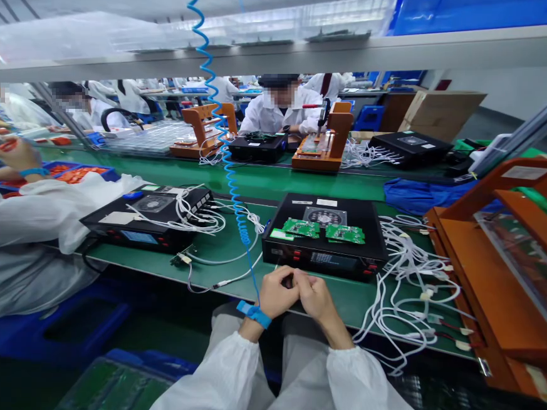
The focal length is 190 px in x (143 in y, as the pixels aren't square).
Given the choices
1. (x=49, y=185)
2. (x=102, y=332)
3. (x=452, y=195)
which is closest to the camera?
(x=49, y=185)

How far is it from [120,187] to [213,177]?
547 mm

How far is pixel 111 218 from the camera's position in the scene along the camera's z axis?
471 mm

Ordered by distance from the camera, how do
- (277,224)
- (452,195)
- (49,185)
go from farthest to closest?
1. (452,195)
2. (49,185)
3. (277,224)

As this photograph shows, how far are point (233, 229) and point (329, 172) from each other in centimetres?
55.1

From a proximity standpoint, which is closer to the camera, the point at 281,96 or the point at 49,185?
the point at 49,185

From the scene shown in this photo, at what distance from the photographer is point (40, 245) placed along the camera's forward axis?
57.8 cm

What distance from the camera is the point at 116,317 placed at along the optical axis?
897 millimetres

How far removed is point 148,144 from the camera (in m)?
1.029

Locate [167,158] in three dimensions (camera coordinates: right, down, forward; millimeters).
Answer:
(-579, -334, 1042)

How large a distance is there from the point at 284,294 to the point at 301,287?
0.040 metres

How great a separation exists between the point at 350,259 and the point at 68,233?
2.371 feet

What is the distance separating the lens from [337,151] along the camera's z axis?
0.814 meters

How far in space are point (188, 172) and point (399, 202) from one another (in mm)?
1079

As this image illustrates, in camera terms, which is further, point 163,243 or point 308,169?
point 308,169

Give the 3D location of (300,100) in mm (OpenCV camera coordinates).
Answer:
(147, -759, 1070)

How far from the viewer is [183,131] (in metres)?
1.290

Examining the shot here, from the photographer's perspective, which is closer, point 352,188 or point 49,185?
point 49,185

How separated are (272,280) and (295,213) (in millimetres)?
198

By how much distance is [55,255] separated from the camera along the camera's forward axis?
639mm

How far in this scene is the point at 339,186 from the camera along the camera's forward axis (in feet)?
3.297

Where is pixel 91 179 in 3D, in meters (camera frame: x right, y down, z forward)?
(-0.662, -0.122, 0.681)

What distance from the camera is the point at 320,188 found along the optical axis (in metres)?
1.089
